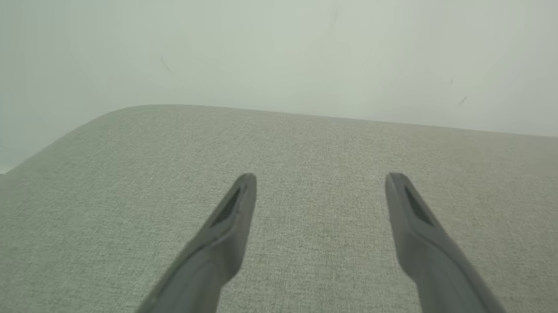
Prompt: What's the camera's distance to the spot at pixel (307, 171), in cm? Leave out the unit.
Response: 32.2

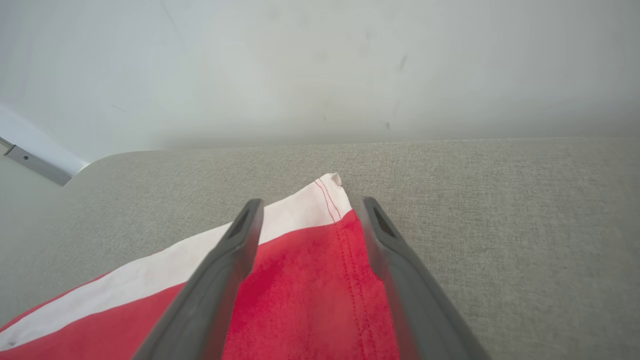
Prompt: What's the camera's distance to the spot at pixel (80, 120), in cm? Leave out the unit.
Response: 54.2

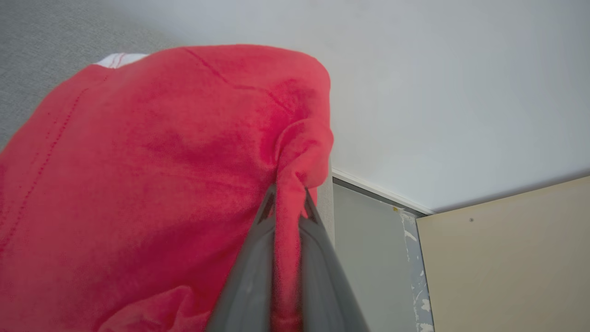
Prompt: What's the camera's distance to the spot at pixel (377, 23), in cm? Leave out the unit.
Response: 33.8

